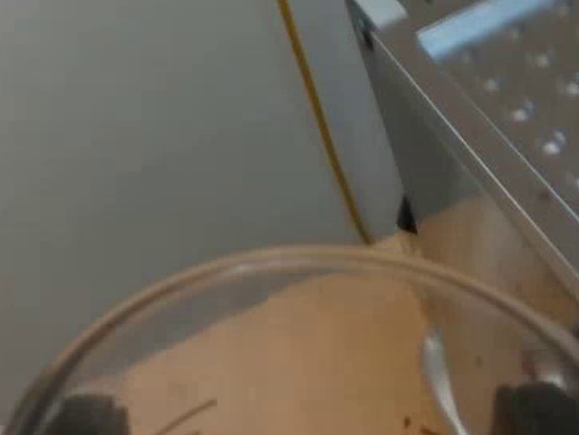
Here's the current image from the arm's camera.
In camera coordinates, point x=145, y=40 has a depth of 1063 millimeters.
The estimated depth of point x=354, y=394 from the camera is 102 millimeters.
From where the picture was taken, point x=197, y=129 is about 1152 millimeters away.
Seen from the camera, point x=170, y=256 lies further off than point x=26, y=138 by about 169 millimeters.
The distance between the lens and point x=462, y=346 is 96 millimeters.
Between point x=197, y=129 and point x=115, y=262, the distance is 212 millimeters.
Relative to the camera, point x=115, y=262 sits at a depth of 1227 millimeters.
